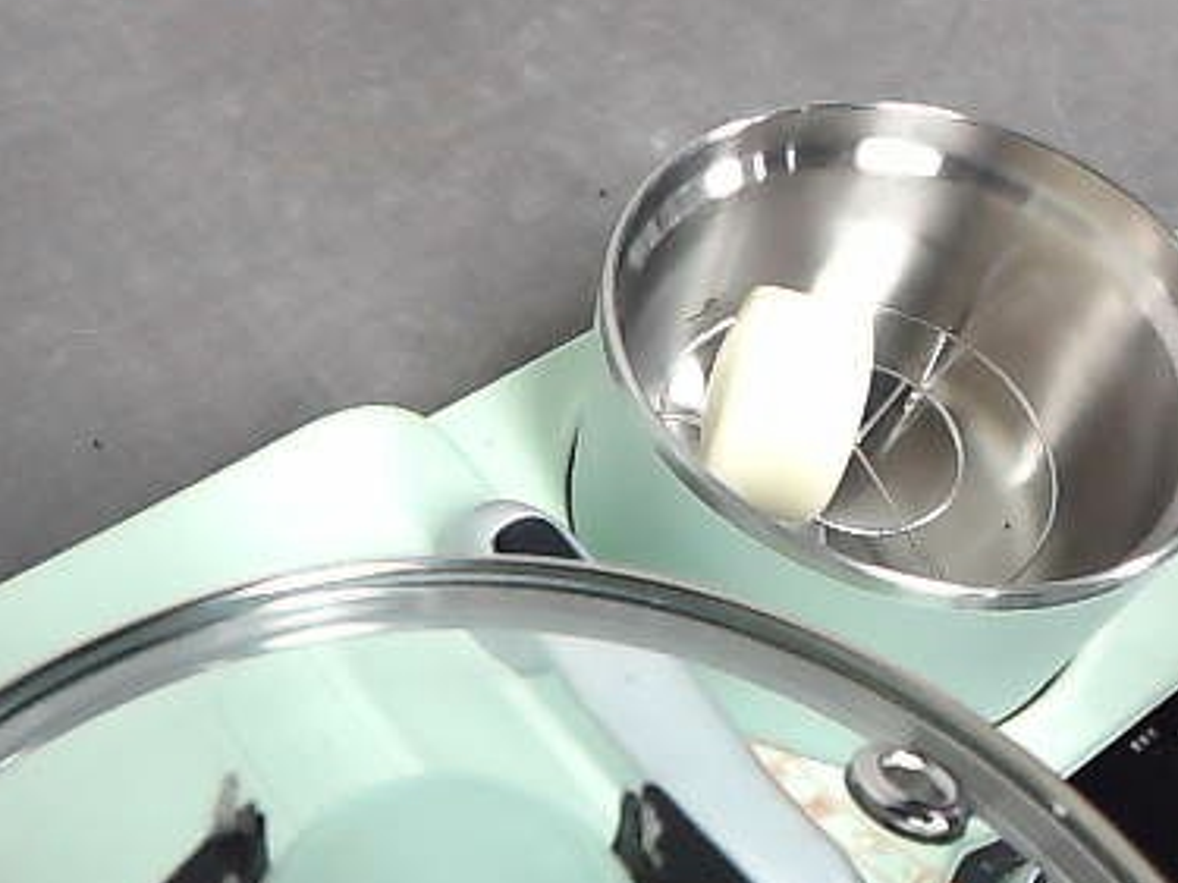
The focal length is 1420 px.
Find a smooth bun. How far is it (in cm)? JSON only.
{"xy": [793, 400], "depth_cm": 36.3}
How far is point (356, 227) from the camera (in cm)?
55.4
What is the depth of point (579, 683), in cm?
31.7
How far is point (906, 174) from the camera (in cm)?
38.8
